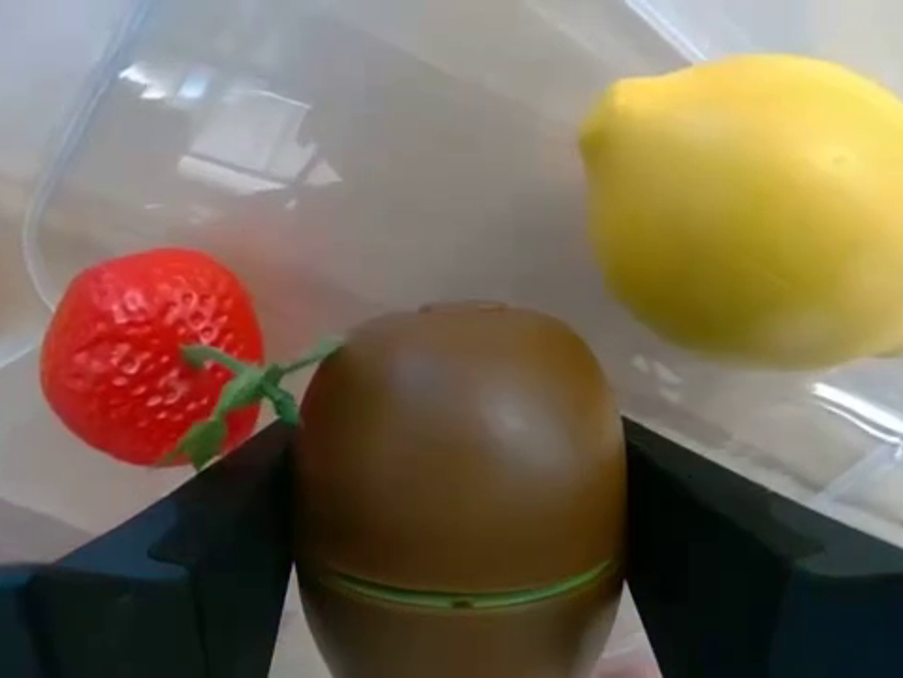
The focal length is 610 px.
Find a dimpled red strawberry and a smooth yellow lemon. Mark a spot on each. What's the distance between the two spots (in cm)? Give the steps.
Dimpled red strawberry: pixel (149, 353), depth ≈ 9.7 cm
Smooth yellow lemon: pixel (764, 204), depth ≈ 7.7 cm
Difference across the image ≈ 8.8 cm
Depth difference = 9.7 - 7.7 = 2.0 cm
Straight-line distance = √(difference across the image² + depth difference²) = √(8.8² + 2.0²) = 9.0 cm
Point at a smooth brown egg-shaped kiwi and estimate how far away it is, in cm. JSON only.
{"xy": [458, 479], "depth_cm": 7.5}
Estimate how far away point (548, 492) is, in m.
0.077
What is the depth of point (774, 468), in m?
0.139
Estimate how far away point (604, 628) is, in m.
0.086
